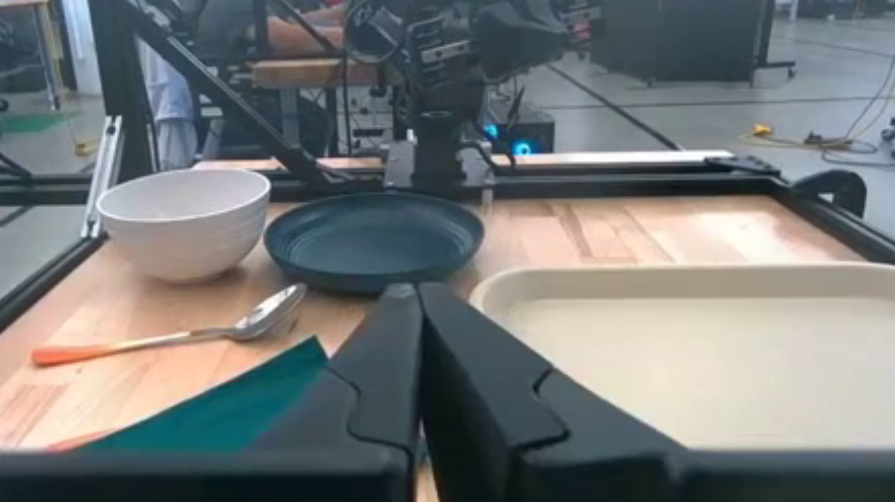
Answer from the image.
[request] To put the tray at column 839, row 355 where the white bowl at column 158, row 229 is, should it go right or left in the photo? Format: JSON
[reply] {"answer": "left"}
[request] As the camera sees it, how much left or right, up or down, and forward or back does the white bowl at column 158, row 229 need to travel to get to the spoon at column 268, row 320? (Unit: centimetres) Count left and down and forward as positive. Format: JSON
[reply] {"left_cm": -9.1, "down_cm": 6.4, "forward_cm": -4.2}
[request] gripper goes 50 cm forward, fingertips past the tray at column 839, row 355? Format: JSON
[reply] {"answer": true}
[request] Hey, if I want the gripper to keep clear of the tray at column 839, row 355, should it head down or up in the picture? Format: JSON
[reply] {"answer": "up"}
